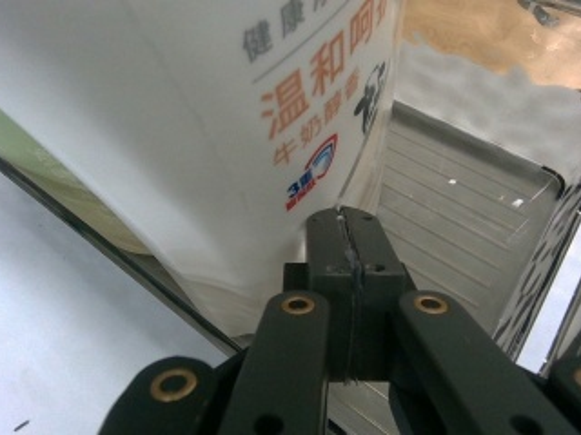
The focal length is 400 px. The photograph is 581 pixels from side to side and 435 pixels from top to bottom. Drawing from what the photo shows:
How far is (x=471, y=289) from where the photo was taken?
162 millimetres

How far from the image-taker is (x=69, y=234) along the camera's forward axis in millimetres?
196

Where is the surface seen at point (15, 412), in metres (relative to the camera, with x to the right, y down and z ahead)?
(-0.110, 0.079, 0.161)

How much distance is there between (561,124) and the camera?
0.161m

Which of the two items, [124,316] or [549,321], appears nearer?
[549,321]

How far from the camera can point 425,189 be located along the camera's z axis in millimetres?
186

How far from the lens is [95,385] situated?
16.3cm

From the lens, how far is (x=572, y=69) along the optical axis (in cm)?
14.2

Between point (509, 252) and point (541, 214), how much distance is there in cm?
2.6

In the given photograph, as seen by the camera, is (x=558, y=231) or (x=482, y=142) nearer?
(x=558, y=231)

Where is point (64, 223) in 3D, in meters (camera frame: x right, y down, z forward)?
(-0.112, 0.003, 0.199)

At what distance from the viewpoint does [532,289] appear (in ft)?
0.506

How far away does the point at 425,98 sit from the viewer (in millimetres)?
198

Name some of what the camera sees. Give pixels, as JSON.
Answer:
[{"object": "white bottle", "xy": [195, 118]}]

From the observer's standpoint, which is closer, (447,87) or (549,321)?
(549,321)

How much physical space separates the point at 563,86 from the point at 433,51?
55mm

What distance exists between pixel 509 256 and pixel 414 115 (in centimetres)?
8.6
